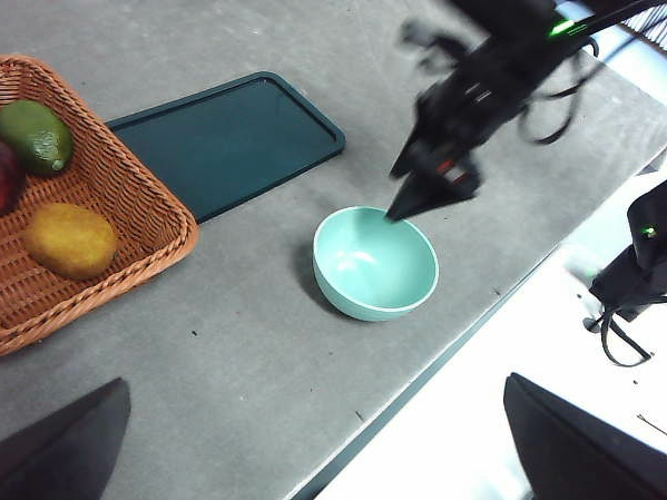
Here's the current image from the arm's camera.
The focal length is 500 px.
gap between jaw tips and the teal bowl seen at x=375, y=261?
a. 23 inches b. 16 inches
Answer: b. 16 inches
How far forward until the jaws are level with the yellowish fruit?
a. 7 inches b. 5 inches c. 3 inches d. 11 inches
Answer: d. 11 inches
I'd like the distance from the camera to the wicker basket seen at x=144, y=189.
a. 10 inches b. 6 inches c. 17 inches
Answer: c. 17 inches
